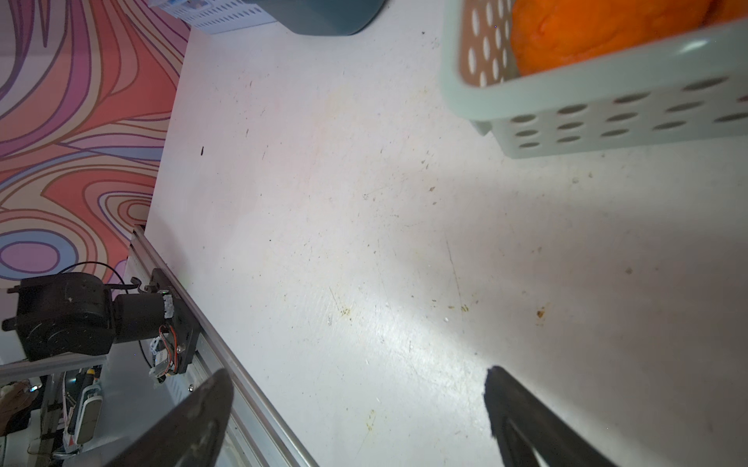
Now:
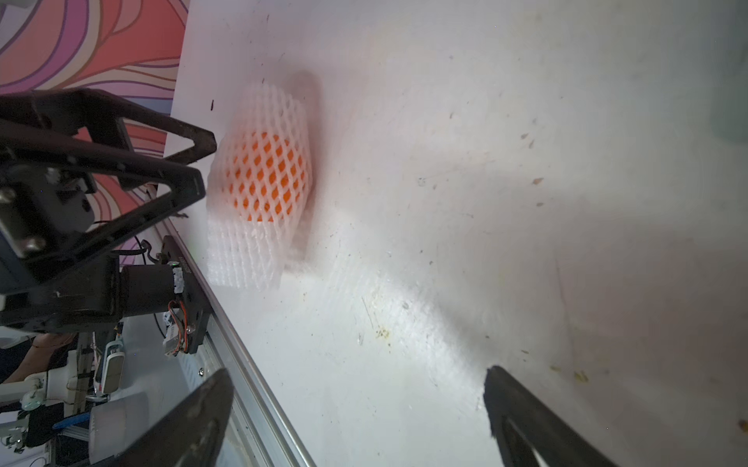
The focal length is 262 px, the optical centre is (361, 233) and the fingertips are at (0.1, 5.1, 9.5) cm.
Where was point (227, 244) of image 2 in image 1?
[214, 267]
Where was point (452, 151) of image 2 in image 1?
[383, 174]
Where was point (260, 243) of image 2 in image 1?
[245, 261]
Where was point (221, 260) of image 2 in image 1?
[210, 282]
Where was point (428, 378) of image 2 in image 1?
[378, 336]
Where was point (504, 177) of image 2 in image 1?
[414, 188]
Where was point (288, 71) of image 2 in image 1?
[267, 123]
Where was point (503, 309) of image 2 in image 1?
[420, 275]
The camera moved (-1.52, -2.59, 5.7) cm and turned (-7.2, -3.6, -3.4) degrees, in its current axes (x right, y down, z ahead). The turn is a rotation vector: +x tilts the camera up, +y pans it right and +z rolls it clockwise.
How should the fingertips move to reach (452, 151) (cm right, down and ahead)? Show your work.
In image 1: (383, 174)
Lens distortion: small
With the camera's turn undone = (383, 174) rotated by (7.2, 3.6, 3.4) degrees = (405, 140)
Shift in x = 405 − 452 = -47 px
Pixels from centre = 405 − 361 = 44 px
Depth = (focal length × move right − pixels from centre × move ahead) / shift = (262 × (-1.52) − 44 × 5.7) / (-47) = (-398.24 − 250.8) / (-47) = -649.04 / (-47) = 13.8 cm
Right of the camera ≈ 4.8 cm
Down from the camera ≈ -4.0 cm
From the fingertips = (right, down, depth) − fingertips = (4.8, -4.0, 13.8) − (0.1, 5.1, 9.5) = (4.7, -9.1, 4.3) cm
Between the fingers? no
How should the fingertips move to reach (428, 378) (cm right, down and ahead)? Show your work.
In image 1: (378, 336)
Lens distortion: small
With the camera's turn undone = (378, 336) rotated by (7.2, 3.6, 3.4) degrees = (389, 301)
Shift in y = 301 − 378 = -77 px
Pixels from centre = 301 − 233 = 68 px
Depth = (focal length × move down − pixels from centre × move ahead) / shift = (262 × (-2.59) − 68 × 5.7) / (-77) = (-678.58 − 387.6) / (-77) = -1066.18 / (-77) = 13.8 cm
Right of the camera ≈ 3.6 cm
Down from the camera ≈ 7.1 cm
From the fingertips = (right, down, depth) − fingertips = (3.6, 7.1, 13.8) − (0.1, 5.1, 9.5) = (3.5, 2.0, 4.3) cm
Between the fingers? no
